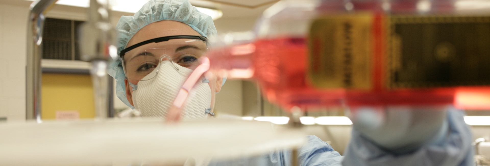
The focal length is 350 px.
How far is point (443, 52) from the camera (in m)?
0.224
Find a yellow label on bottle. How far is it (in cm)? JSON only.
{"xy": [340, 52], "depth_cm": 22.8}
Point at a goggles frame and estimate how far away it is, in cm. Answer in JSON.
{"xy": [155, 41], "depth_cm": 57.6}
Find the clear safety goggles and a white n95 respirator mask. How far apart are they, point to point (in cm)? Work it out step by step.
Clear safety goggles: pixel (160, 53), depth: about 56.9 cm
White n95 respirator mask: pixel (168, 90), depth: about 51.3 cm
Difference in the image plane: about 6.5 cm
Depth difference = 56.9 - 51.3 = 5.6 cm
Straight-line distance = sqrt(difference in the image plane^2 + depth difference^2) = sqrt(6.5^2 + 5.6^2) = 8.6 cm
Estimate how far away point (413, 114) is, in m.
0.266
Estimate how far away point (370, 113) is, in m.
0.249
